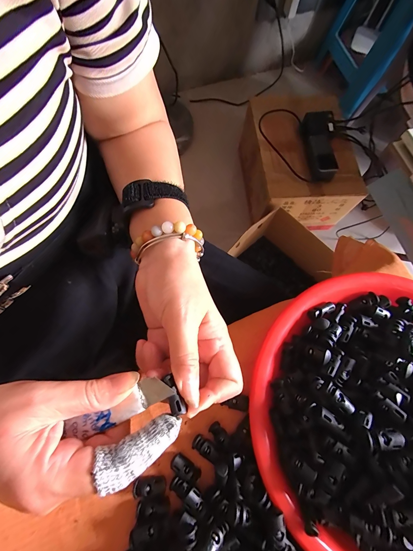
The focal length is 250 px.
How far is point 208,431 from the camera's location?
23.4 cm

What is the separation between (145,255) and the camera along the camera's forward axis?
218 millimetres

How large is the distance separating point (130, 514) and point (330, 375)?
20.8 cm

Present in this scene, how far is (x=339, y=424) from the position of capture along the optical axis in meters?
0.197

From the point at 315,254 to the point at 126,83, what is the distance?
64.7 centimetres

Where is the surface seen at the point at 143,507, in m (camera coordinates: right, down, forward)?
(-0.052, 0.194, 0.209)

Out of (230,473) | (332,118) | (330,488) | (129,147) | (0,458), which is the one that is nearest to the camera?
(0,458)

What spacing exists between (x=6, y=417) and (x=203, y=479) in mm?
169

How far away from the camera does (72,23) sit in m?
0.150

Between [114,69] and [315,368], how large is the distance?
289 mm

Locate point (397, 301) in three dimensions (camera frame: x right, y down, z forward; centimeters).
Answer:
(20.2, 2.8, 26.5)

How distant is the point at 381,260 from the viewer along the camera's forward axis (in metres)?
0.313

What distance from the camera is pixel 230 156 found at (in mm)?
1039

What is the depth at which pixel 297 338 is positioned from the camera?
24.8 cm

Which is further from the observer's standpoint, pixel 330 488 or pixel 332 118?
pixel 332 118

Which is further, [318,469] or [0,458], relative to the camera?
[318,469]

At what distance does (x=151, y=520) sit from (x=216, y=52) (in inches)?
46.78

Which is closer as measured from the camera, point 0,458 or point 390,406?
point 0,458

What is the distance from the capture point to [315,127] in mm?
731

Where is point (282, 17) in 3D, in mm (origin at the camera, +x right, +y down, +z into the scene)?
(269, -917, 889)

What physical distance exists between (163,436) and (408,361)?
0.694 feet

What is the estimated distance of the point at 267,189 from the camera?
678 millimetres

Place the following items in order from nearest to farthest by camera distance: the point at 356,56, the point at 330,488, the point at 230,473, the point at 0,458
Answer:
the point at 0,458 → the point at 330,488 → the point at 230,473 → the point at 356,56
